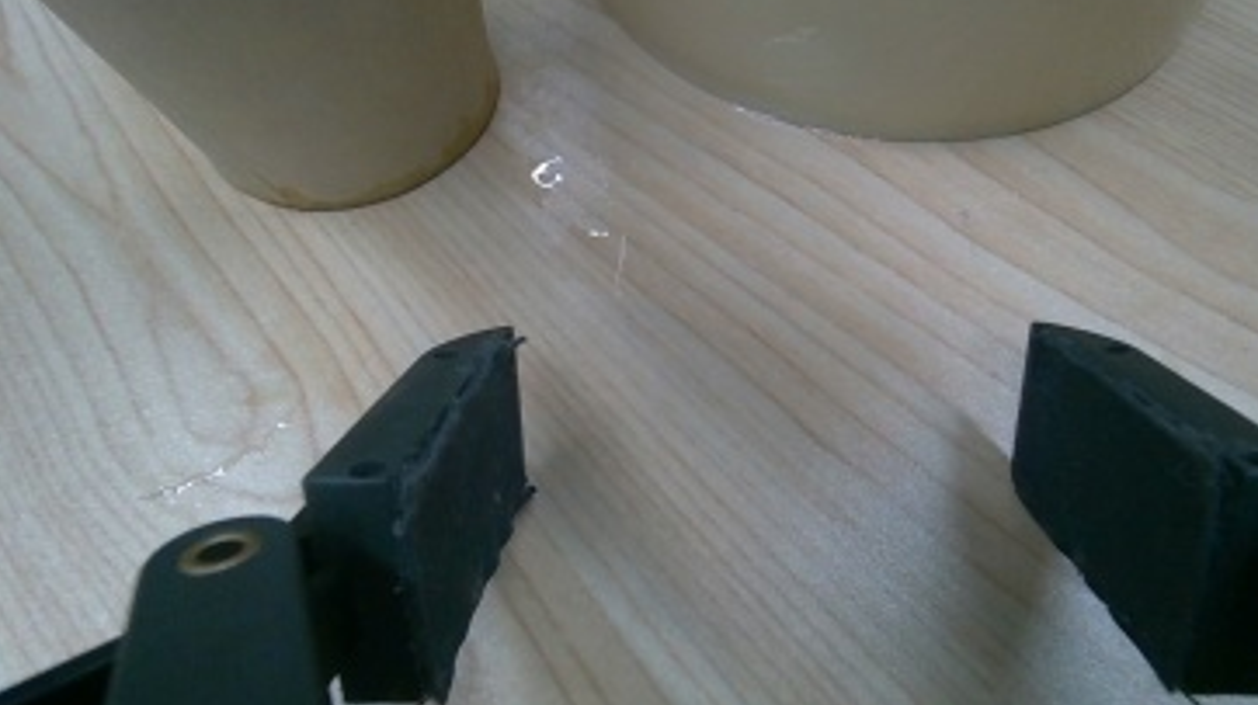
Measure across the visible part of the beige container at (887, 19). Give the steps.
True size ≈ 10.2 cm
Edges: (623, 20), (1186, 20)
Apparent size = 1186 - 623 = 563 px
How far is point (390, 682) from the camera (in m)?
0.06
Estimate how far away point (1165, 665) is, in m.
0.07
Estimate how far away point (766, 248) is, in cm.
12.5
